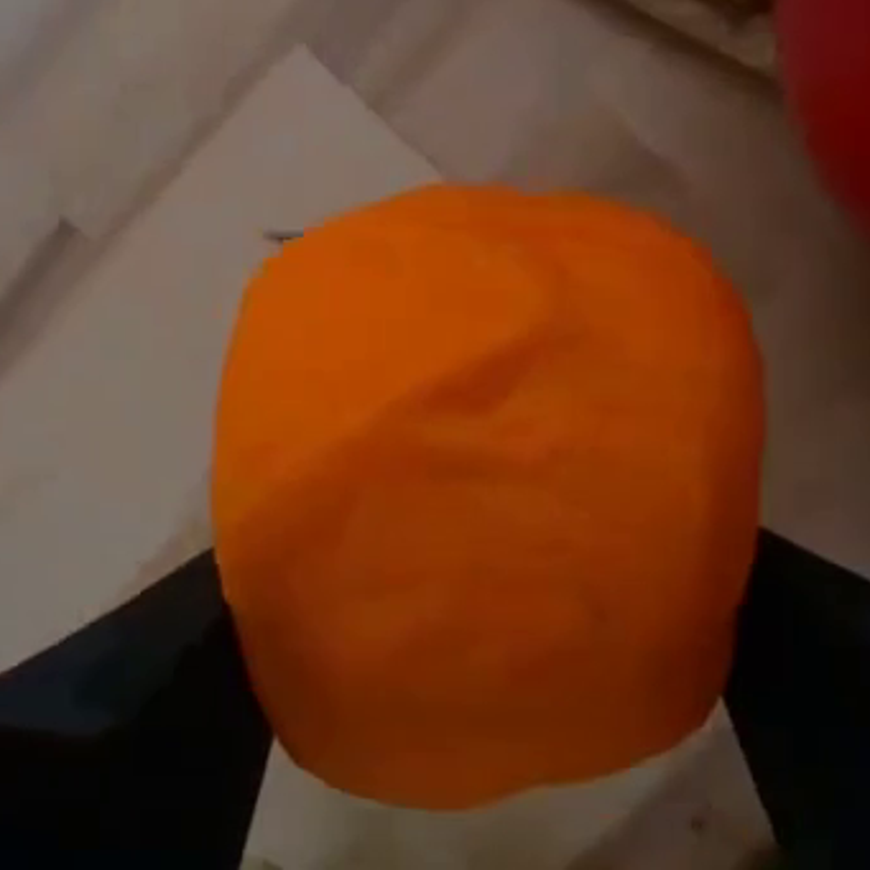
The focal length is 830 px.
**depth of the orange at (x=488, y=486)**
7.7 centimeters

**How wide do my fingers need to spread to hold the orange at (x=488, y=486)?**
5.4 centimeters

